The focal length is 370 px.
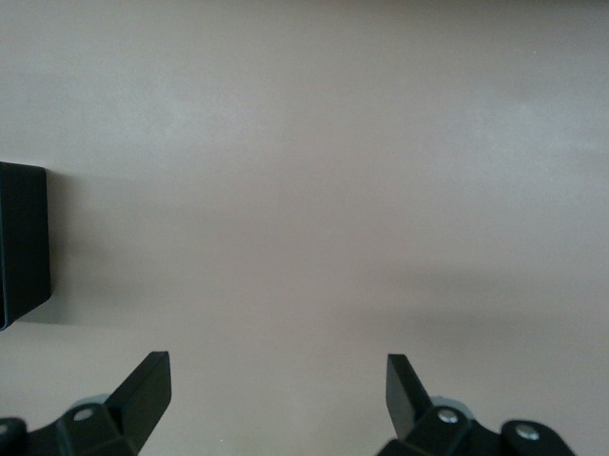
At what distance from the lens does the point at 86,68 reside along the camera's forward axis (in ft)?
1.819

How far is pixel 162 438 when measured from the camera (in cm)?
64.3

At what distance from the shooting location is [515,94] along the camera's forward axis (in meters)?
0.556

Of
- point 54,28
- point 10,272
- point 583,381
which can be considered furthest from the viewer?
point 583,381

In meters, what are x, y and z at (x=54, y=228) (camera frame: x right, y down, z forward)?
(-0.408, -0.002, 0.591)

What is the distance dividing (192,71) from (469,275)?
542mm

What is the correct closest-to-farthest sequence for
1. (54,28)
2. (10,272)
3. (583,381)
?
(10,272)
(54,28)
(583,381)

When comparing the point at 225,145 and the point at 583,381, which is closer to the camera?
the point at 225,145

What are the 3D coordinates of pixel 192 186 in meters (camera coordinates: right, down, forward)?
(-0.180, -0.068, 0.580)

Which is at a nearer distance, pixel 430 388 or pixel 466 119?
pixel 466 119

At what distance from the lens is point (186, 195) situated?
22.91 inches

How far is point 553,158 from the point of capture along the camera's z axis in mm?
569

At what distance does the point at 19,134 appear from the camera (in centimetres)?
56.9

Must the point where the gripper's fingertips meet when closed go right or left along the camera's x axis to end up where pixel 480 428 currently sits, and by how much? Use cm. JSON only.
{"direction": "right", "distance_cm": 6.3}

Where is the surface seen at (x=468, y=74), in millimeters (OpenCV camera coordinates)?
(244, -235, 552)

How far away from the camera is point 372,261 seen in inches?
23.46

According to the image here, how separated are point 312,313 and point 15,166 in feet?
1.586

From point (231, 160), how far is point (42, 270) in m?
0.348

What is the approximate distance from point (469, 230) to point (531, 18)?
12.84 inches

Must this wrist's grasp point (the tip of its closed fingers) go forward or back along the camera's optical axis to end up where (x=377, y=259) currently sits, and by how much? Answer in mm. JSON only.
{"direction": "forward", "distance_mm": 431}

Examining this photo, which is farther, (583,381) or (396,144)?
(583,381)

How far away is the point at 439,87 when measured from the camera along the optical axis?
556mm

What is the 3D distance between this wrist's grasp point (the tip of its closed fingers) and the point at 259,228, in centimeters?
43.5

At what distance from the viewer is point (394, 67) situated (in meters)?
0.552

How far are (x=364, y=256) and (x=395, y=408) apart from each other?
0.467 m

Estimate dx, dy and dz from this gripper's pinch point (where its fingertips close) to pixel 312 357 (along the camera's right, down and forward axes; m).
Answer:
(0.020, 0.157, 0.456)

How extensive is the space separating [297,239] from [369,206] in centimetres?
12.6
